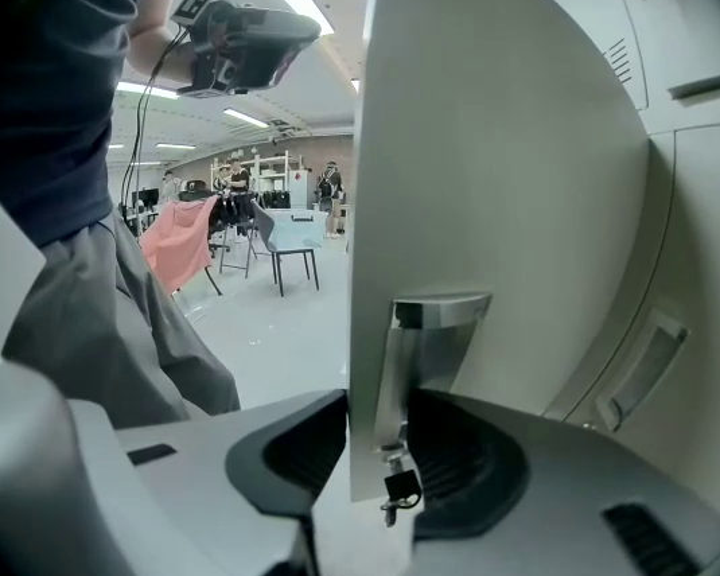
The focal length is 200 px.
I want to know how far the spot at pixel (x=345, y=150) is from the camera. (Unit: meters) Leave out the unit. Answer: 3.8
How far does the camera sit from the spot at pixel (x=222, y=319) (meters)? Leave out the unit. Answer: 1.4
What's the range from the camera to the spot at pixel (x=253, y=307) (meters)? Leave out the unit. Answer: 1.5
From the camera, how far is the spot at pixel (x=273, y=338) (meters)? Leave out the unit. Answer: 1.2
